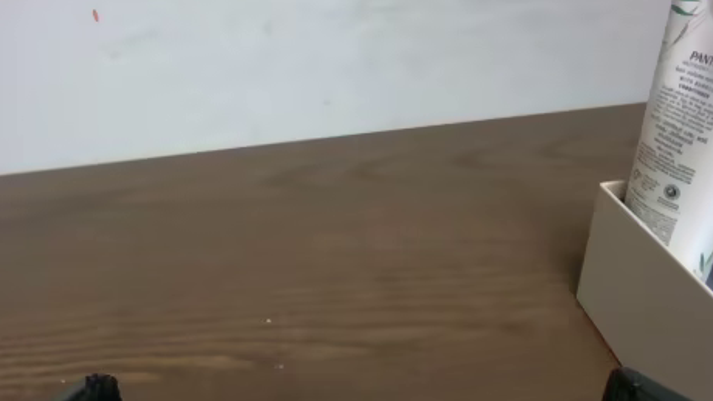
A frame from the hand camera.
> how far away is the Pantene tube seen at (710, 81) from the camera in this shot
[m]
0.221 m
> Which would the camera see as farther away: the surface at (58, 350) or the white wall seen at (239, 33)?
The white wall seen at (239, 33)
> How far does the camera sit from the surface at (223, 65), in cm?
56.2 cm
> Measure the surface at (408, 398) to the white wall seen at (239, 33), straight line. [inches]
16.6 in
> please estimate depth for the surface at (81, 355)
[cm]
33.5 cm
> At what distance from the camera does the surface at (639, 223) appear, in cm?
26.1 cm
